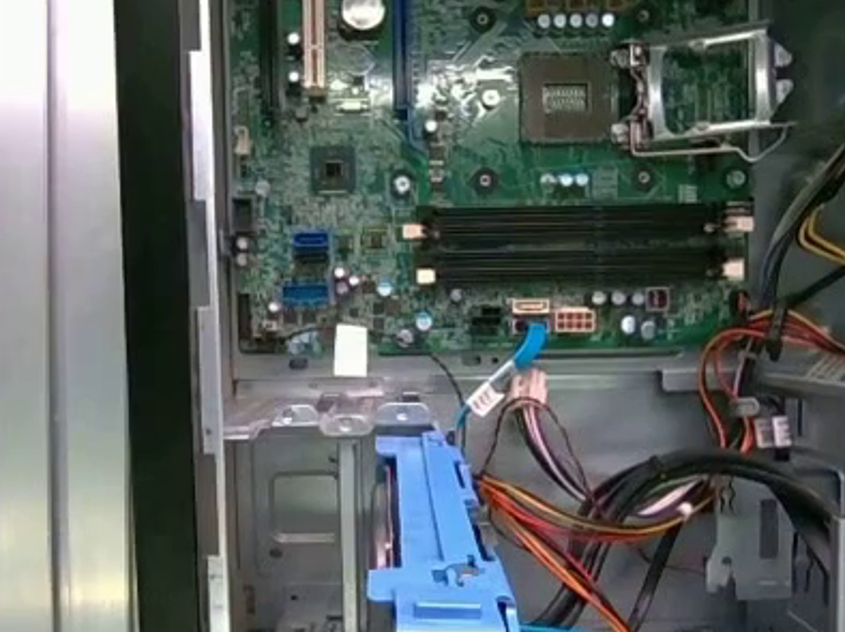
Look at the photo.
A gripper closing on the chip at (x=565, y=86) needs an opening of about 4.3 centimetres.
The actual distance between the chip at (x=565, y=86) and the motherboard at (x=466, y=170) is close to 6.0 centimetres.
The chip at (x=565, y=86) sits 39.2 centimetres from the camera.
